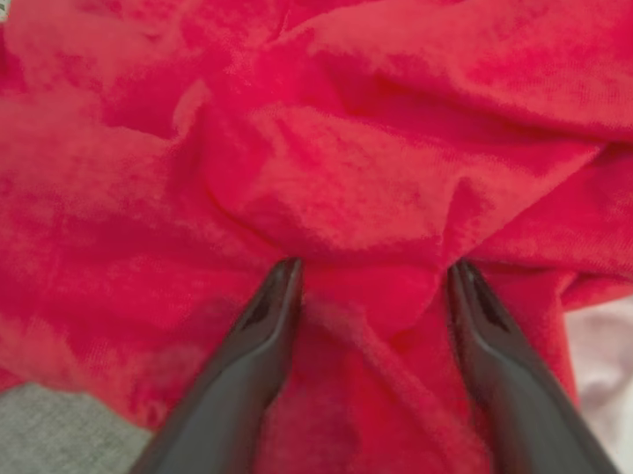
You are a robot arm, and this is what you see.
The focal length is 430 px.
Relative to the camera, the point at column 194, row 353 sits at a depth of 3.6 in.
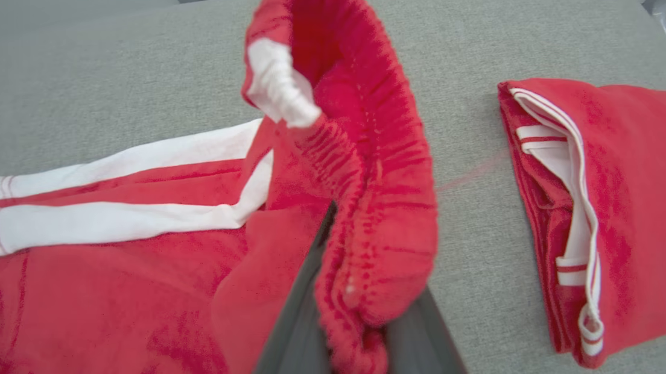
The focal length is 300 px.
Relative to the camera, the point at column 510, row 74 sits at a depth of 8.9 in.
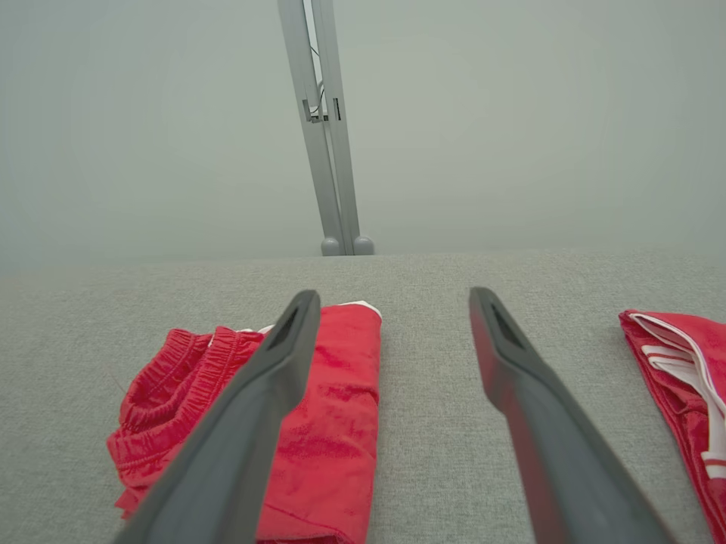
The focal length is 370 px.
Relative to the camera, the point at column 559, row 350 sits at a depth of 11.6 in.
